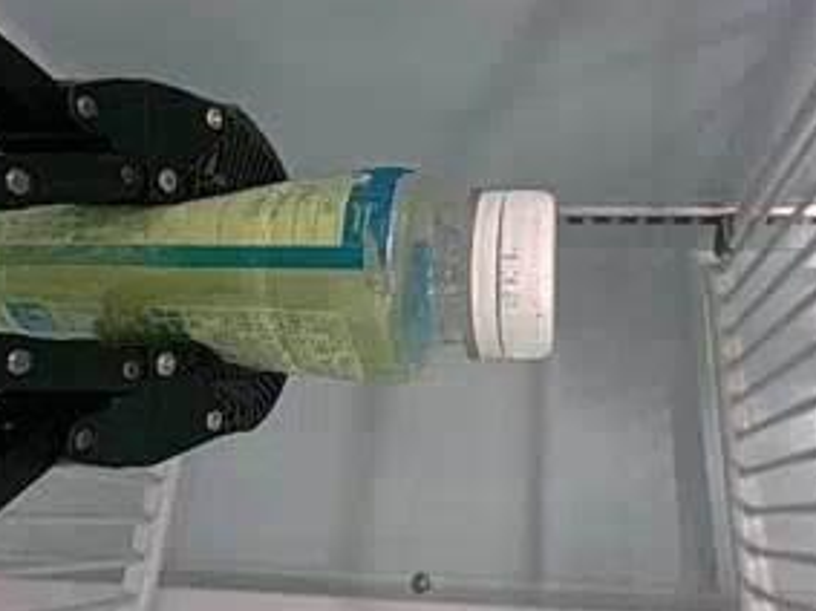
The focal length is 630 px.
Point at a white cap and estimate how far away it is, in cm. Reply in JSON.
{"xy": [514, 214], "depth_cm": 14.0}
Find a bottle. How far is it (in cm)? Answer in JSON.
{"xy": [324, 278], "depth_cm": 13.2}
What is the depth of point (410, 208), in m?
0.14
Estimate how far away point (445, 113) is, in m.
0.26
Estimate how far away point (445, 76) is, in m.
0.24
